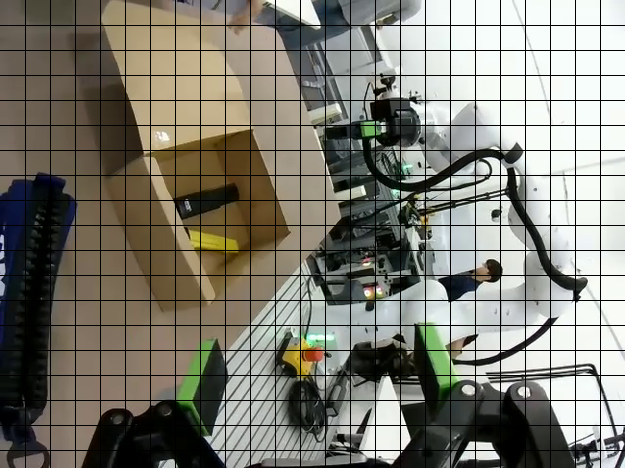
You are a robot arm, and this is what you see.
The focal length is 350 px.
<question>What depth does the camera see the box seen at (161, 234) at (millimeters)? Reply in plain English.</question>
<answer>The z-distance from the camera to the box seen at (161, 234) is 365mm.</answer>
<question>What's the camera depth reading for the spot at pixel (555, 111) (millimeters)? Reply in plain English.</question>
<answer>Seen from the camera, the spot at pixel (555, 111) lies at a depth of 2971mm.</answer>
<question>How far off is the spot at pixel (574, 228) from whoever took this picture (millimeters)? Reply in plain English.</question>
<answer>Looking through the camera, the spot at pixel (574, 228) is about 3390mm away.</answer>
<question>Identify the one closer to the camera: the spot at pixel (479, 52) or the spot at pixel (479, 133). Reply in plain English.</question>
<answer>Between the spot at pixel (479, 52) and the spot at pixel (479, 133), the one closer to the camera is the spot at pixel (479, 133).</answer>
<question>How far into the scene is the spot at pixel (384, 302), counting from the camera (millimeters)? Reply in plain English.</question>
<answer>In camera coordinates, the spot at pixel (384, 302) has a depth of 915mm.</answer>
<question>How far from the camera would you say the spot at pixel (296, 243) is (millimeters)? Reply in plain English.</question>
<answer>Looking through the camera, the spot at pixel (296, 243) is about 772mm away.</answer>
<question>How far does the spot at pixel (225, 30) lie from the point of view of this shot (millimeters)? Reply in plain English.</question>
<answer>The distance from the camera to the spot at pixel (225, 30) is 654mm.</answer>
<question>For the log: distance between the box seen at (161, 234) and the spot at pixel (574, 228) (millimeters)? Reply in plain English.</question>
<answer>The box seen at (161, 234) and the spot at pixel (574, 228) are 4448mm apart.</answer>
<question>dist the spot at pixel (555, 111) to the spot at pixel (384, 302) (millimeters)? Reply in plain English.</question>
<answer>Measured in 3D, the distance from the spot at pixel (555, 111) to the spot at pixel (384, 302) is 3497mm.</answer>
